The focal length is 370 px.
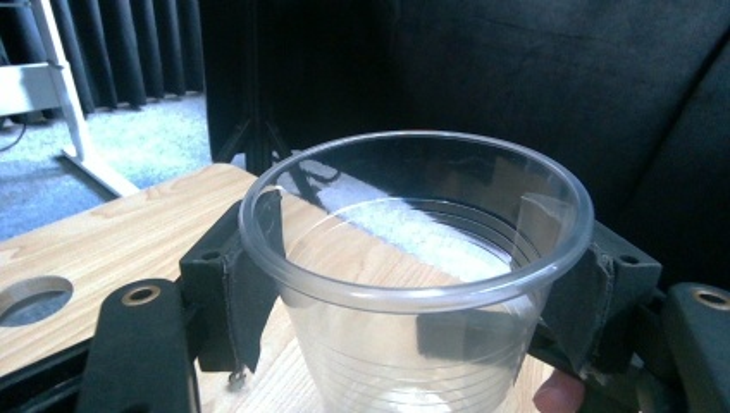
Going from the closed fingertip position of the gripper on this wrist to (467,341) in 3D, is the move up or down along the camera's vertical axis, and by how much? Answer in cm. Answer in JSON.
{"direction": "down", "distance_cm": 1.8}

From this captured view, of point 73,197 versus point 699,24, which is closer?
point 699,24

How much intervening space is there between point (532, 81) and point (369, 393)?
103.7 cm

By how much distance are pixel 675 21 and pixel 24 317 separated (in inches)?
43.56

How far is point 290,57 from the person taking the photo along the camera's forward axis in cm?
131.2

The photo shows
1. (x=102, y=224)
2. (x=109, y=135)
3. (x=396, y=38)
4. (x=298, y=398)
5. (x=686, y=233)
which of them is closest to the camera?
(x=298, y=398)

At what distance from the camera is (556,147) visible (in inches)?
37.71

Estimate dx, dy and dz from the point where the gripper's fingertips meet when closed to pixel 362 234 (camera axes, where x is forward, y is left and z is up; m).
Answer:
(0.031, 0.011, -0.004)

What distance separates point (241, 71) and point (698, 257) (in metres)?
1.374

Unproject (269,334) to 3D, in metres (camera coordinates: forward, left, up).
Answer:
(0.283, 0.072, -0.098)

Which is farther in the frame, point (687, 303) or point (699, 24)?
point (699, 24)

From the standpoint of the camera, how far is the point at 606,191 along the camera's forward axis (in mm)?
911

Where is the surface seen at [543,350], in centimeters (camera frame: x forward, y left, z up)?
(11.0, -5.3, -4.3)

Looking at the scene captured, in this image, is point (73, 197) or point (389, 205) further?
point (73, 197)

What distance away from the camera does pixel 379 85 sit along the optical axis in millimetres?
1220

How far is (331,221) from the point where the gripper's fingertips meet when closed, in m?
0.028

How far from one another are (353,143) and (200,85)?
8.174ft

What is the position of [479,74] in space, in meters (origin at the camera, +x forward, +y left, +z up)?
(1.023, -0.319, 0.362)

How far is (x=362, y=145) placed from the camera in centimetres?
12.7

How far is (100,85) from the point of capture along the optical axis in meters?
1.841

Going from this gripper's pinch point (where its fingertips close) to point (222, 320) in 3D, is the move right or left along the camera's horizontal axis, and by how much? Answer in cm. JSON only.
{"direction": "left", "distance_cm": 3.8}

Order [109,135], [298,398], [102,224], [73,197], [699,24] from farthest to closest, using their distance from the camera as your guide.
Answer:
[109,135]
[73,197]
[699,24]
[102,224]
[298,398]

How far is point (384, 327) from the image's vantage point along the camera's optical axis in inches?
2.53

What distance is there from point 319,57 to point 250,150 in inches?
16.79

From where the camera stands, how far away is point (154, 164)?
1.564m

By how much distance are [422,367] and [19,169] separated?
6.212 feet

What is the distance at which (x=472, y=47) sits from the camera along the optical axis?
3.314 ft
